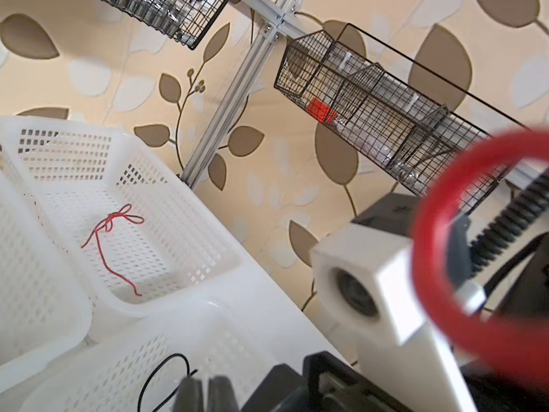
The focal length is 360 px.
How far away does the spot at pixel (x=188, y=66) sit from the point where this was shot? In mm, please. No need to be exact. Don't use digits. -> six hundred eighty-four millimetres
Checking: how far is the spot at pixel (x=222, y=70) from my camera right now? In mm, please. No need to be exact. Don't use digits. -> seven hundred seventy millimetres
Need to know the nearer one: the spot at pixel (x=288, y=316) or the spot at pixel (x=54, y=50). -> the spot at pixel (x=54, y=50)
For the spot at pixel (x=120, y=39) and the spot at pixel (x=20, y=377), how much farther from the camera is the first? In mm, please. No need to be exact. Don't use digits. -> two hundred ninety-three millimetres
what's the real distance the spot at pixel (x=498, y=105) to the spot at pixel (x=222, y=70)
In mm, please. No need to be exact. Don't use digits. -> four hundred ninety-four millimetres
